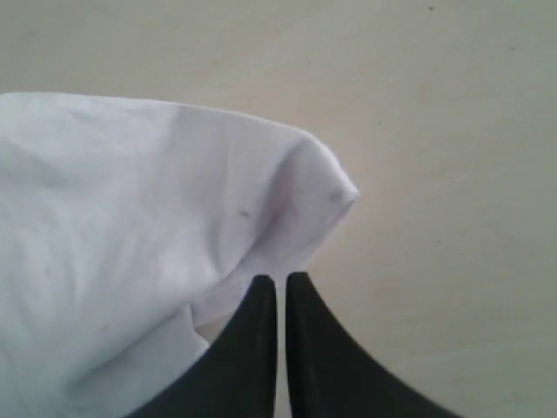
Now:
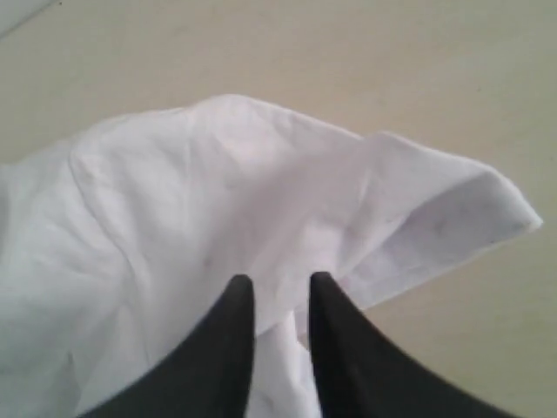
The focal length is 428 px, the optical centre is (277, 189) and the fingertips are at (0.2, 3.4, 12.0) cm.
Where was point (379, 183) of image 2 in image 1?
[226, 163]
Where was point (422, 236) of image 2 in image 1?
[285, 223]
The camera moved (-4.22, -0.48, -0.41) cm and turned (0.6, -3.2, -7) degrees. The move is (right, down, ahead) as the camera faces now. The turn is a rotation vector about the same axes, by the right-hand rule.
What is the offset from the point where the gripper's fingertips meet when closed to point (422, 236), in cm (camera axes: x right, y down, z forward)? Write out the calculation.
In image 1: (285, 223)
Lens distortion: small
Corrected for the turn = (285, 223) rotated by (-0.6, 3.2, 7) degrees = (304, 230)
Disparity in x = 304 - 422 = -118 px
Pixels from centre = 304 - 277 = 27 px
Depth = (focal length * move right - pixels from centre * move ahead) / disparity = (428 * (-4.22) - 27 * (-0.41)) / (-118) = (-1806.16 - (-11.07)) / (-118) = -1795.09 / (-118) = 15.2 cm
Right of the camera = (x - centre x) * depth / focal length = (422 - 277) * 15.2 / 428 = 5.1 cm
Down from the camera = (y - centre y) * depth / focal length = (236 - 189) * 15.2 / 428 = 1.7 cm
Offset = (right, down, depth) - fingertips = (5.1, 1.7, 15.2) - (0.2, 3.4, 12.0) = (4.9, -1.7, 3.2) cm
Would closing now pinch that exact spot? no
